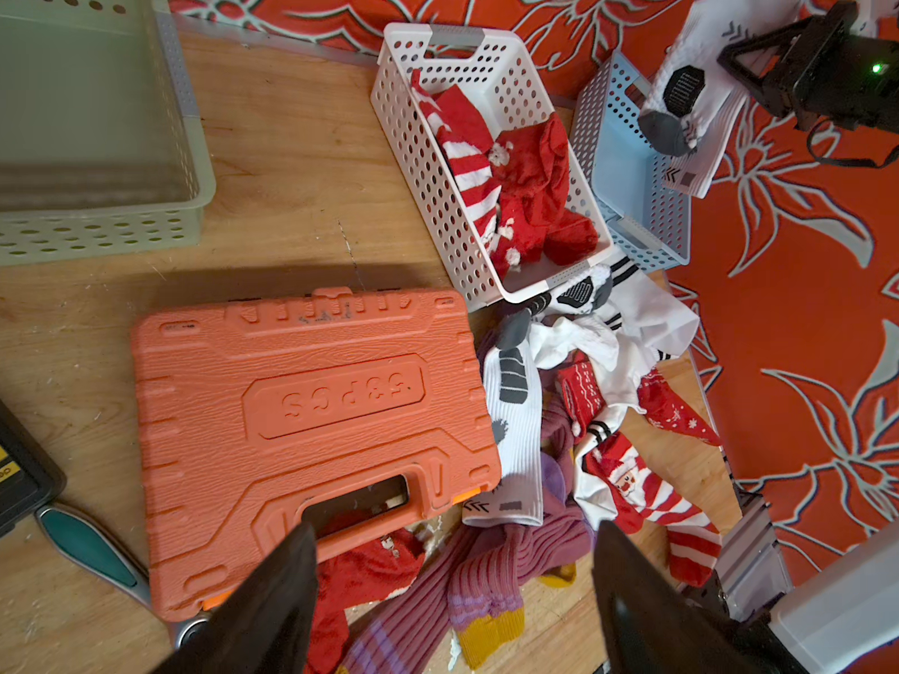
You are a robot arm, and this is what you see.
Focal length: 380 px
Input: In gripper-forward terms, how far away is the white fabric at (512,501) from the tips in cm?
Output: 19.7 cm
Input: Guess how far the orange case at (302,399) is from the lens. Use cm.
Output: 28.6 cm
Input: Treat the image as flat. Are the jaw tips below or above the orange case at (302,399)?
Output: below
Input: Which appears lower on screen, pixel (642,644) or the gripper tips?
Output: pixel (642,644)
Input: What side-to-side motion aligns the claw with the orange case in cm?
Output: 11.4 cm left
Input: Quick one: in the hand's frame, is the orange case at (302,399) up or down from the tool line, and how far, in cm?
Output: 8.7 cm down
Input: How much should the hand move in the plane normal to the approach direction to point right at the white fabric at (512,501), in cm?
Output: 5.9 cm right and 22.5 cm down
